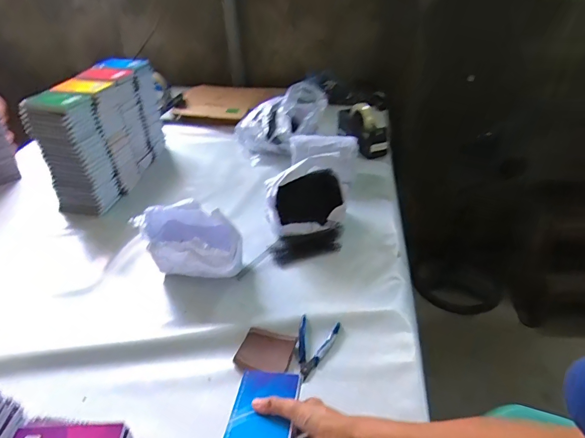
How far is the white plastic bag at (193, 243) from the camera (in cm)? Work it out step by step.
Edge pixels: (142, 236), (241, 237)
Real span ≈ 20.6 cm
Span in the image = sqrt((241 - 142)^2 + (237 - 236)^2) = 99 px
Focal length ≈ 390 px
Distance = focal length * real span / span in the image = 390 * 20.6 / 99 = 81.2 cm
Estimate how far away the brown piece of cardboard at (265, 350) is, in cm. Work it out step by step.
Edge pixels: (236, 351), (294, 351)
Real span ≈ 9.8 cm
Span in the image = 294 - 236 = 58 px
Distance = focal length * real span / span in the image = 390 * 9.8 / 58 = 65.9 cm
